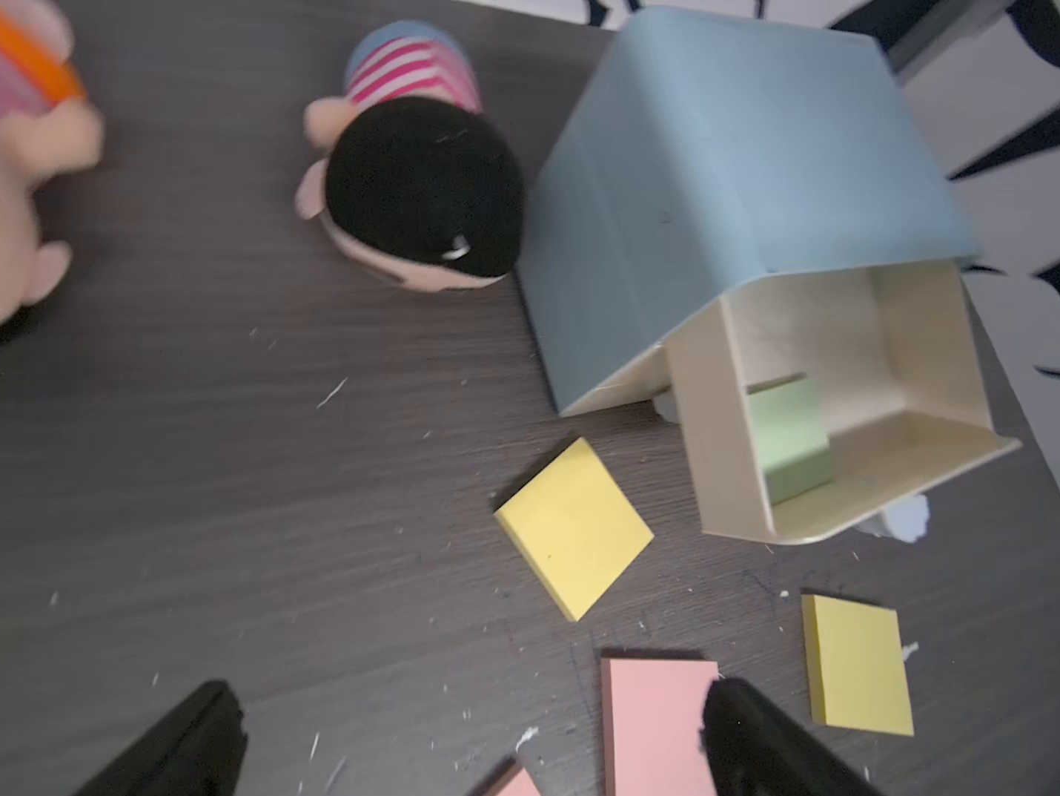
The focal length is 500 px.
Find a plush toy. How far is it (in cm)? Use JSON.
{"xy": [413, 193], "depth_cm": 24.7}
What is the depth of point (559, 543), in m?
0.304
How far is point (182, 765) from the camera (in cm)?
8.1
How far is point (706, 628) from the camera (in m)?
0.328
